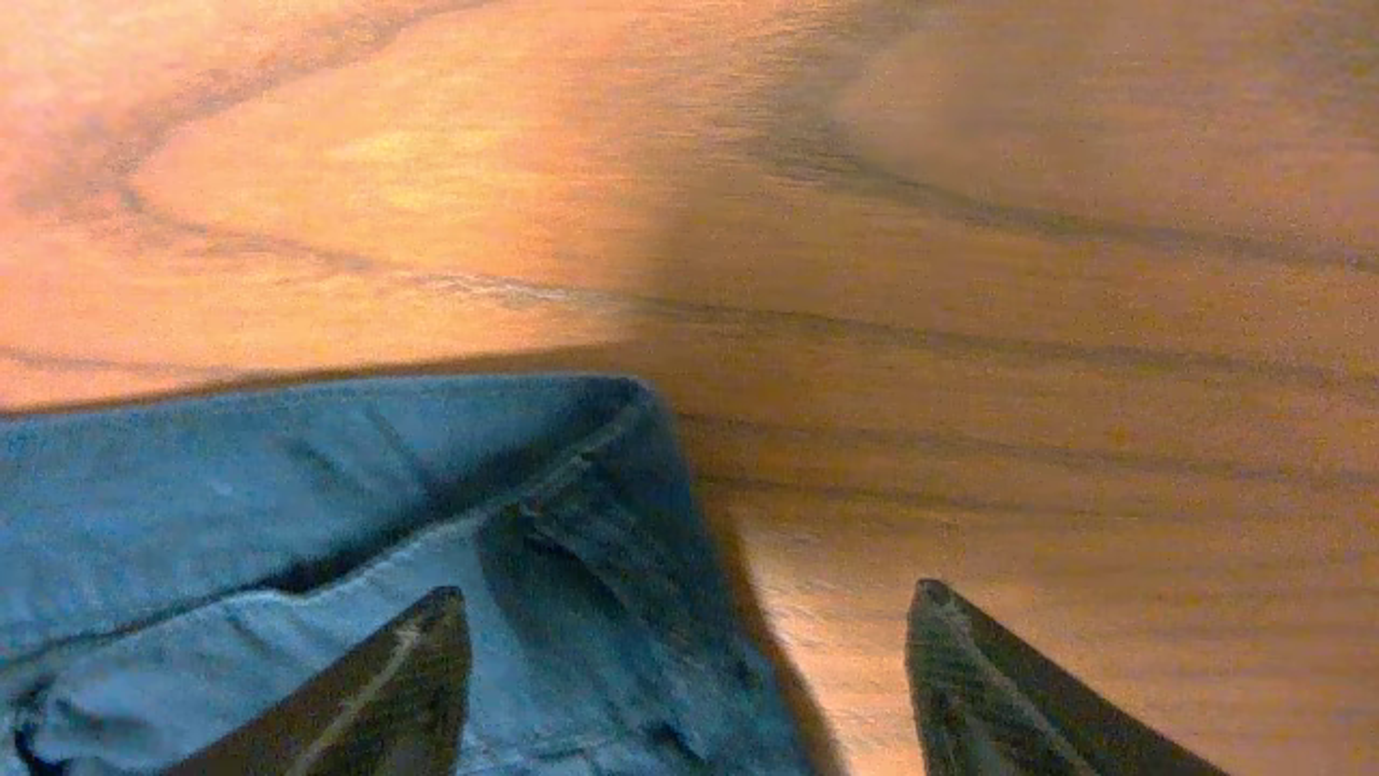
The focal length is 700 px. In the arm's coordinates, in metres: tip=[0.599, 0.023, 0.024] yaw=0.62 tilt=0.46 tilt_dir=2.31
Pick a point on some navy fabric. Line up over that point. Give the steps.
Navy fabric: pixel (231, 524)
Where the gripper would land: (693, 583)
Gap right in the picture ≈ -0.089 m
Gap up in the picture ≈ 0.008 m
Picture right, in the arm's axes = (cos(yaw), sin(yaw)) = (cos(0.62), sin(0.62)) = (0.814, 0.581)
Picture up, in the arm's axes = (-sin(yaw), cos(yaw)) = (-0.581, 0.814)
Move = gap right · picture right + gap up · picture up = -0.089 · (0.814, 0.581) + 0.008 · (-0.581, 0.814) = (-0.077, -0.045) m
Target = tip + move = (0.599, 0.023) + (-0.077, -0.045) = (0.522, -0.022) m
Distance to move = √((-0.077)² + (-0.045)²) = 0.089 m
Lined up before moving (within 0.02 m)? 0.089 ≥ 0.02, so no
